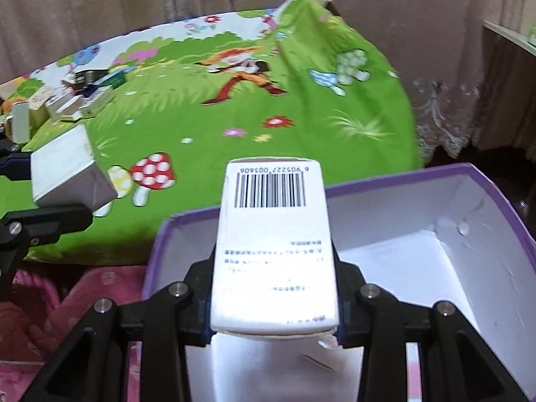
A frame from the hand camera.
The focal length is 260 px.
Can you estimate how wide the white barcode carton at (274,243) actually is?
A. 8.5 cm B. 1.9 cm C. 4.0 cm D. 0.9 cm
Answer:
C
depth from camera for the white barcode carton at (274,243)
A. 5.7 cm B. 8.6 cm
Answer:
B
